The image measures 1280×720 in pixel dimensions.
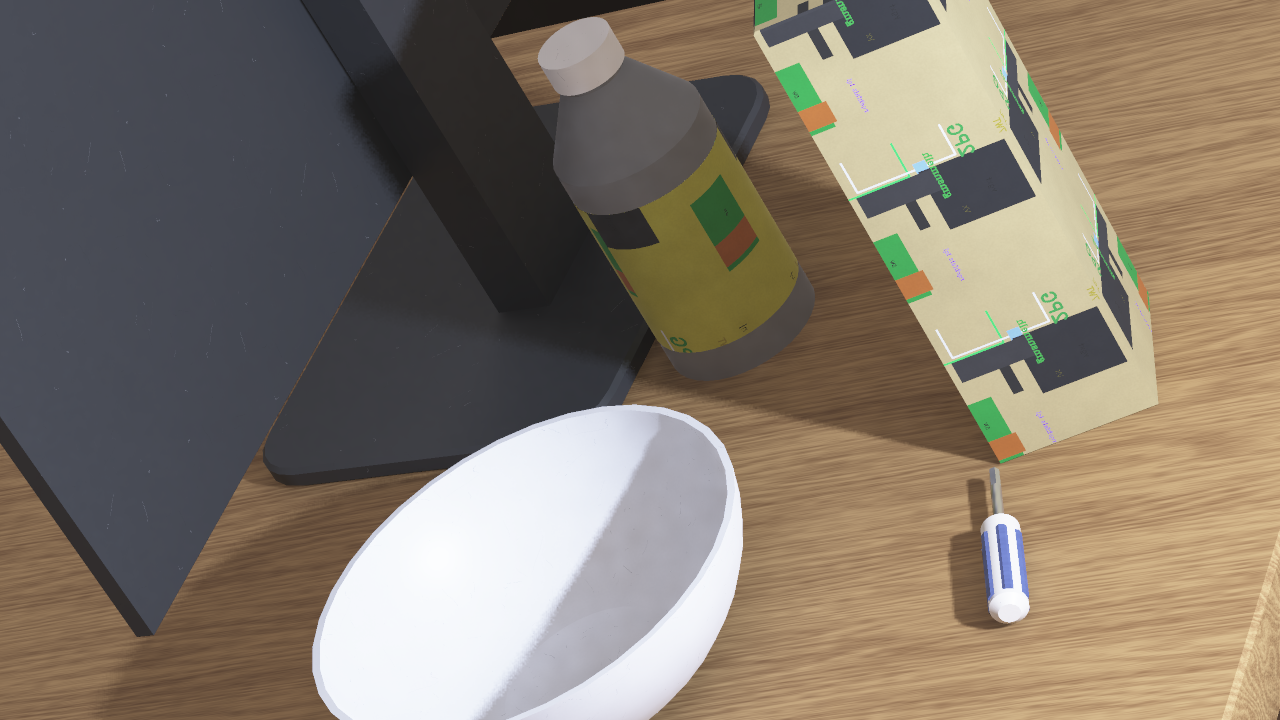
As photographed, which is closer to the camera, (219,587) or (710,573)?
(710,573)

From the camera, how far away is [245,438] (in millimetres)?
2127

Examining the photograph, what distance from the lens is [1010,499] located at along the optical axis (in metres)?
2.033

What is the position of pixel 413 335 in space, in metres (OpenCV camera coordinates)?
(-0.091, -0.010, 2.287)

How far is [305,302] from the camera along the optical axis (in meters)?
2.167

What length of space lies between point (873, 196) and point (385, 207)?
0.296 m

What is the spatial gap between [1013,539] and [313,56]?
36.9 centimetres

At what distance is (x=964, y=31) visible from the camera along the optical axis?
195.8 centimetres

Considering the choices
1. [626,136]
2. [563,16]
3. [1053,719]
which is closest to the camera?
[1053,719]

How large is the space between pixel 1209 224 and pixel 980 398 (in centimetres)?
13.1

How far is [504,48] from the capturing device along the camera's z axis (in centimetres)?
245.1

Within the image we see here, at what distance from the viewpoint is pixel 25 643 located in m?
2.267

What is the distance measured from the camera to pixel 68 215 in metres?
2.055

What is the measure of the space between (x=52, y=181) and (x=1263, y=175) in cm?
44.9

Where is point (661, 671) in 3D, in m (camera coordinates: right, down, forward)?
(0.008, 0.109, 1.982)

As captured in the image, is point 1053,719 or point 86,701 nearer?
point 1053,719

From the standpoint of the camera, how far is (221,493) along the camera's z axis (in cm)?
211.1

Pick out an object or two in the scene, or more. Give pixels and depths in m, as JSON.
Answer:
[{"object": "bowl", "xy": [542, 578], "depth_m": 2.108}, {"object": "screwdriver", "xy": [1003, 560], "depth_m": 1.982}]
